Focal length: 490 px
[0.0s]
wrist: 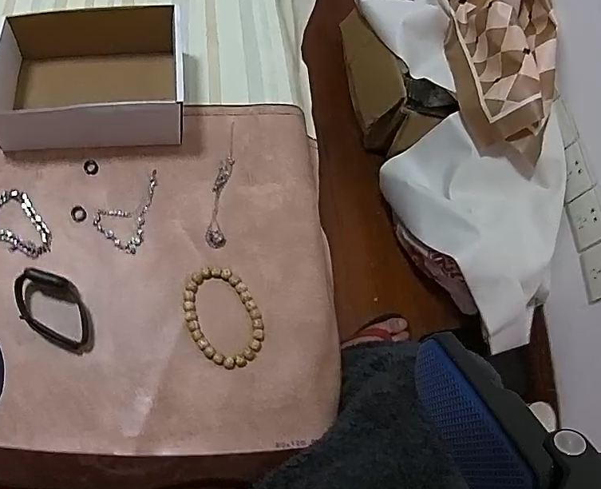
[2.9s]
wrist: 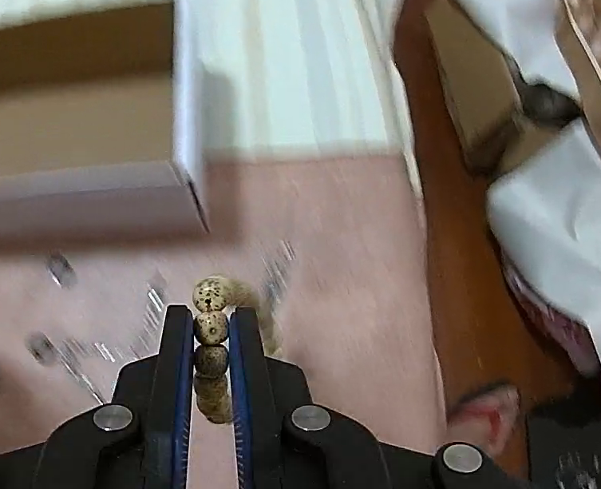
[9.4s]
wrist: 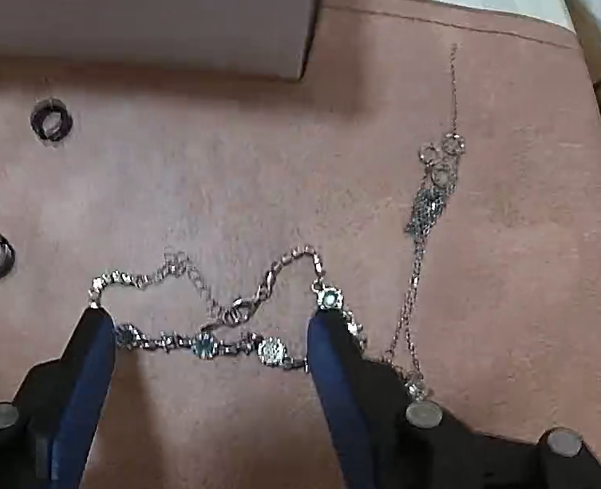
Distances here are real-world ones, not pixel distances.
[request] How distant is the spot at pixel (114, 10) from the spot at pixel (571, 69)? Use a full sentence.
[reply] A string stretched from the spot at pixel (571, 69) to the spot at pixel (114, 10) would measure 0.177 metres.
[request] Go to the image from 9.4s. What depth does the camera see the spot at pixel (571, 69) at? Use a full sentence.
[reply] The distance between the lens and the spot at pixel (571, 69) is 0.175 metres.
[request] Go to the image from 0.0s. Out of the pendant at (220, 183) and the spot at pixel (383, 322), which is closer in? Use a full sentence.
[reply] Comparing how far the pendant at (220, 183) and the spot at pixel (383, 322) are from the camera, the nearer is the pendant at (220, 183).
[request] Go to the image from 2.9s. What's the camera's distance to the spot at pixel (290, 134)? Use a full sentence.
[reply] Measured from the camera, the spot at pixel (290, 134) is 0.299 metres away.
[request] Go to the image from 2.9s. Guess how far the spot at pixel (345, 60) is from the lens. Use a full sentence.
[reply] The camera sees the spot at pixel (345, 60) at a depth of 0.320 metres.
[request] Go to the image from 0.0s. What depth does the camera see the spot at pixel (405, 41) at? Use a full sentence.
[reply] From where the picture was taken, the spot at pixel (405, 41) is about 0.862 metres away.
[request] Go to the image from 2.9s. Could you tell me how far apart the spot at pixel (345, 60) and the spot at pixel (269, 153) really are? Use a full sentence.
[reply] Taking depth into account, the spot at pixel (345, 60) and the spot at pixel (269, 153) are 0.091 metres apart.
